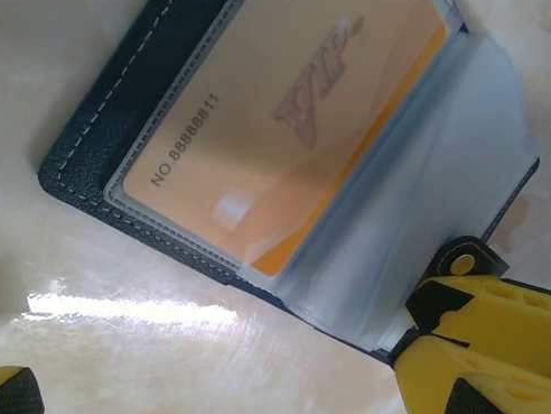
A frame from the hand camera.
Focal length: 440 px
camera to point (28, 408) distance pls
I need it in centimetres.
8.4 cm
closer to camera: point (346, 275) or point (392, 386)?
point (346, 275)
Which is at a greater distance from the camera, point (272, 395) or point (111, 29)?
point (272, 395)
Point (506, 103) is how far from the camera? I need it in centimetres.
15.8 cm
